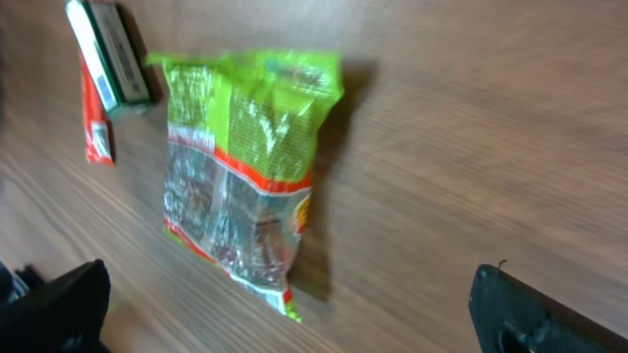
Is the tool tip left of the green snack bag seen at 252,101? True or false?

false

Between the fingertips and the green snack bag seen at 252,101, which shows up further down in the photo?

the fingertips

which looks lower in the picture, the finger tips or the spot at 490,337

the spot at 490,337

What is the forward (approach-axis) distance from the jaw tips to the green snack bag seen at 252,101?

approx. 13.8 centimeters

